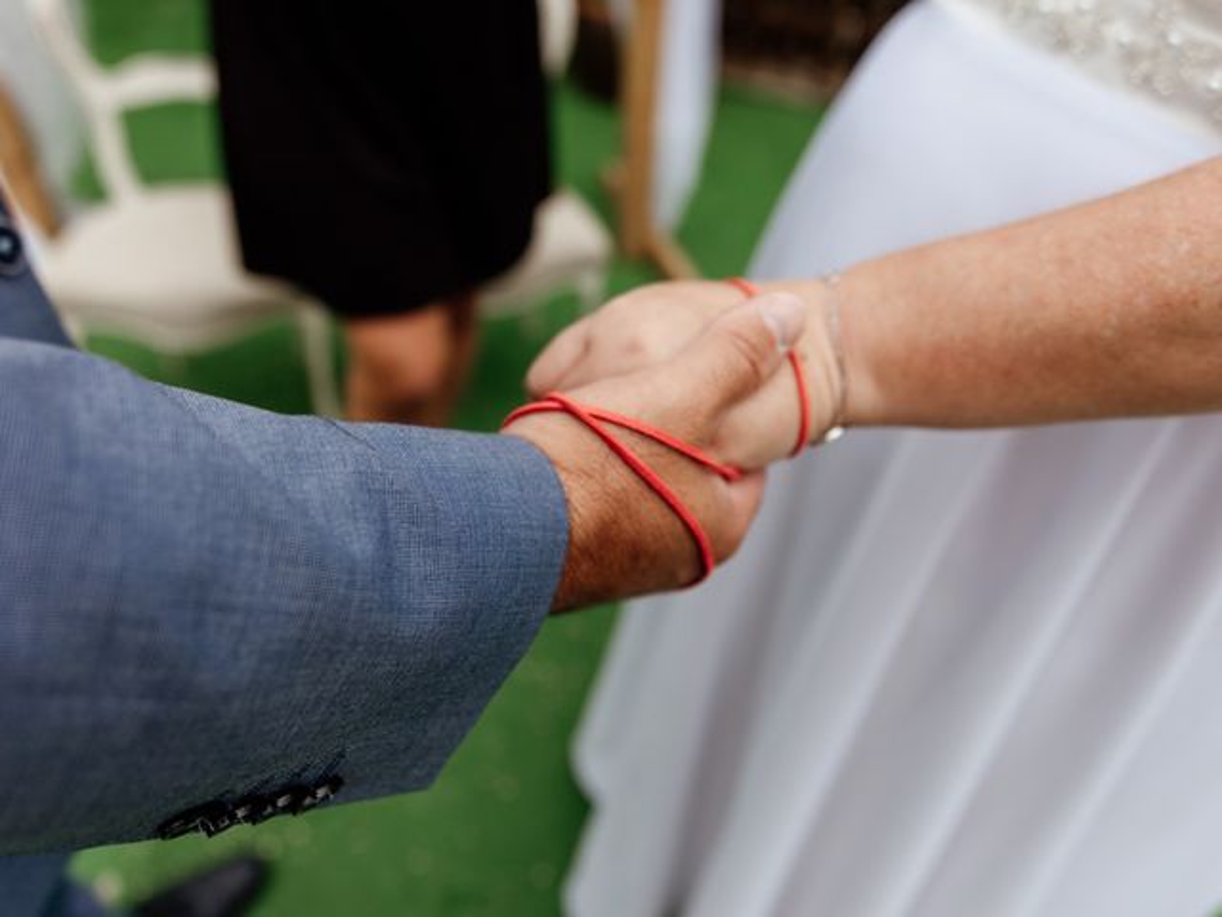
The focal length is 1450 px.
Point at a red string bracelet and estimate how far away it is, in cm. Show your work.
Pixel: (638, 463)
Endpoints: (550, 392), (715, 558)
Apparent size = √((715 - 550)² + (558 - 392)²) = 234 px
True size ≈ 9.0 cm
Depth = focal length · true size / apparent size = 1450 · 9.0 / 234 = 55.8 cm
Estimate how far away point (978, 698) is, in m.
0.696
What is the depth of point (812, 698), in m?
0.738
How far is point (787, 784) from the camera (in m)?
0.764
